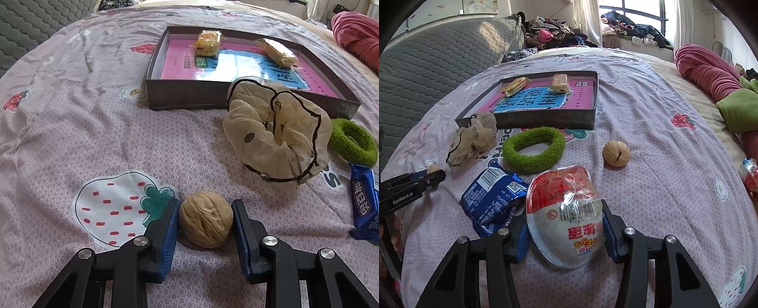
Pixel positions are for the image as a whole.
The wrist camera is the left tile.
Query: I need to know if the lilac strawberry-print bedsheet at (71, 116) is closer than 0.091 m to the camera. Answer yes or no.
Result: No.
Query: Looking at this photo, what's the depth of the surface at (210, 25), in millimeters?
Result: That's 408 mm.
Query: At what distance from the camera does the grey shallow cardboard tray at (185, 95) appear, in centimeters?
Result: It's roughly 19.3 cm from the lens.
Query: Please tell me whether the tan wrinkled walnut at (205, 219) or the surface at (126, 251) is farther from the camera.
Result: Farther: the tan wrinkled walnut at (205, 219)
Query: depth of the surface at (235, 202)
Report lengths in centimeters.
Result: It's roughly 11.2 cm from the lens.
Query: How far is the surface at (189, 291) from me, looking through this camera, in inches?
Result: Around 3.4 in.
